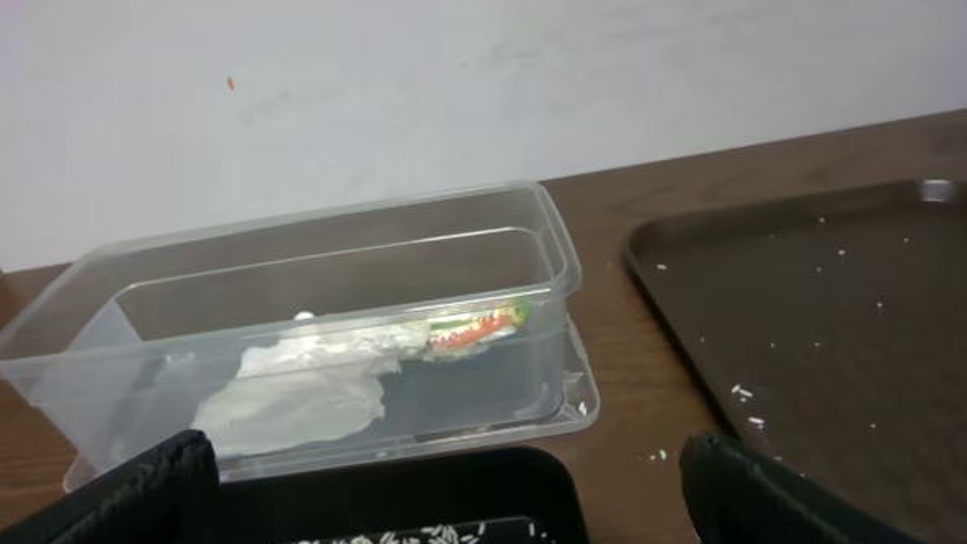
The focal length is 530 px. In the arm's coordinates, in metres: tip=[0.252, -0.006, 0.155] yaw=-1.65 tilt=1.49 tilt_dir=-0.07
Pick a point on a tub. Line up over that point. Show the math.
Tub: at (298, 245)
Spot straight below the gripper: below the picture
Error right in the picture ≈ -0.124 m
Error up in the picture ≈ 0.280 m
Picture right, in the arm's axes = (cos(yaw), sin(yaw)) = (cos(-1.65), sin(-1.65)) = (-0.079, -0.997)
Picture up, in the arm's axes = (-sin(yaw), cos(yaw)) = (0.997, -0.079)
Move = error right × picture right + error up × picture up = -0.124 × (-0.079, -0.997) + 0.280 × (0.997, -0.079) = (0.289, 0.102) m
Target = tip + move = (0.252, -0.006) + (0.289, 0.102) = (0.541, 0.096) m
Length of the move = √(0.289² + 0.102²) = 0.306 m
Lined up before moving (within 0.02 m)? 0.306 ≥ 0.02, so no
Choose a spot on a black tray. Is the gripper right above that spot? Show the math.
Black tray: at (410, 500)
Spot straight below the gripper: below the picture
Error right in the picture ≈ -0.040 m
Error up in the picture ≈ 0.102 m
Picture right, in the arm's axes = (cos(yaw), sin(yaw)) = (cos(-1.65), sin(-1.65)) = (-0.079, -0.997)
Picture up, in the arm's axes = (-sin(yaw), cos(yaw)) = (0.997, -0.079)
Move = error right × picture right + error up × picture up = -0.040 × (-0.079, -0.997) + 0.102 × (0.997, -0.079) = (0.105, 0.032) m
Target = tip + move = (0.252, -0.006) + (0.105, 0.032) = (0.357, 0.026) m
Length of the move = √(0.105² + 0.032²) = 0.110 m
Lined up (within 0.02 m)? 0.110 ≥ 0.02, so no
